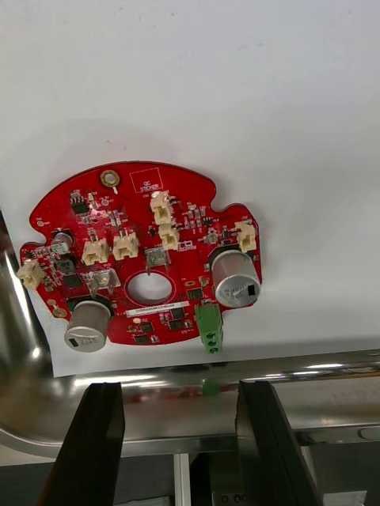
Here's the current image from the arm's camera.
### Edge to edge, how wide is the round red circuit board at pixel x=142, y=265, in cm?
Probably around 9.2 centimetres.

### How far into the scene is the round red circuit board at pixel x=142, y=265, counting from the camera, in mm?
Looks like 121 millimetres.

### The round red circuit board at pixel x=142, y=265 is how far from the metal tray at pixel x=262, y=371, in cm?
~8.4 centimetres

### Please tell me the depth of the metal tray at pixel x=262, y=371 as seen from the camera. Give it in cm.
It's about 15.3 centimetres away.

